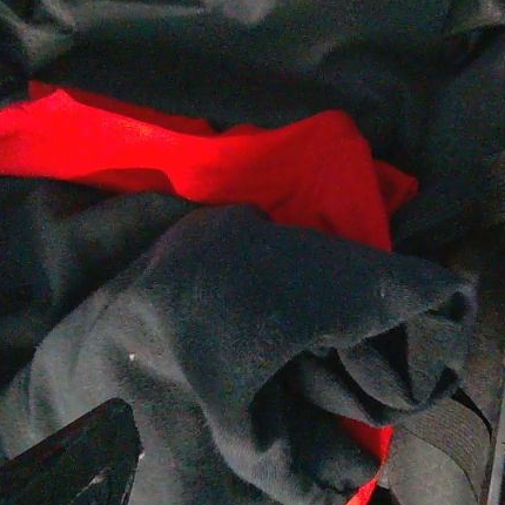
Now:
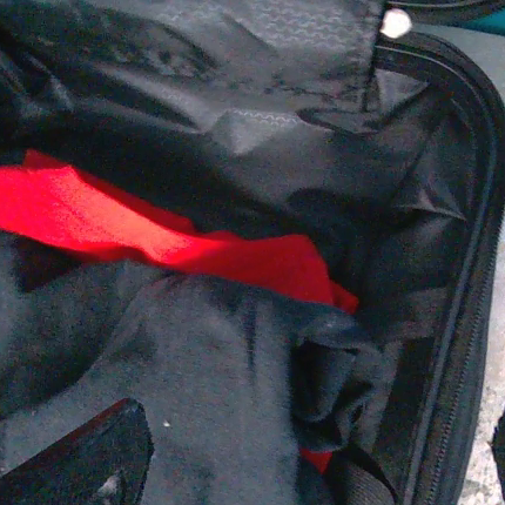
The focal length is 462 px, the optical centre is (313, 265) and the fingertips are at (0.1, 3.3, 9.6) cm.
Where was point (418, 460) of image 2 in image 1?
out of view
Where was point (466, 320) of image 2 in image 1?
out of view
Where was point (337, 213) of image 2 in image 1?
[378, 67]
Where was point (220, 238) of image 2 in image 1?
[239, 135]
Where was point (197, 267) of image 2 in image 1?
[216, 177]
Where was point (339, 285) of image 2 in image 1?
[391, 166]
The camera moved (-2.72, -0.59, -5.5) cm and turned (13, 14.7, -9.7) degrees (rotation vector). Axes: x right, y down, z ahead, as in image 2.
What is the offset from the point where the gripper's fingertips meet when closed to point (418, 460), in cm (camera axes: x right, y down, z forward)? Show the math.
Same point in image 1: out of view, so can't triangulate
Estimated depth ≈ 17.4 cm
Right of the camera = (x - centre x) × depth / focal length = (418 - 313) × 17.4 / 462 = 4.0 cm
Down from the camera = (y - centre y) × depth / focal length = (460 - 265) × 17.4 / 462 = 7.3 cm
Offset = (right, down, depth) - fingertips = (4.0, 7.3, 17.4) - (0.1, 3.3, 9.6) = (3.9, 4.0, 7.8) cm
Between the fingers? no
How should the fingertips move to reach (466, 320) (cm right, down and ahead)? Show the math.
Same point in image 1: out of view, so can't triangulate
Estimated depth ≈ 17.7 cm
Right of the camera = (x - centre x) × depth / focal length = (466 - 313) × 17.7 / 462 = 5.9 cm
Down from the camera = (y - centre y) × depth / focal length = (320 - 265) × 17.7 / 462 = 2.1 cm
Offset = (right, down, depth) - fingertips = (5.9, 2.1, 17.7) - (0.1, 3.3, 9.6) = (5.8, -1.2, 8.1) cm
Between the fingers? no
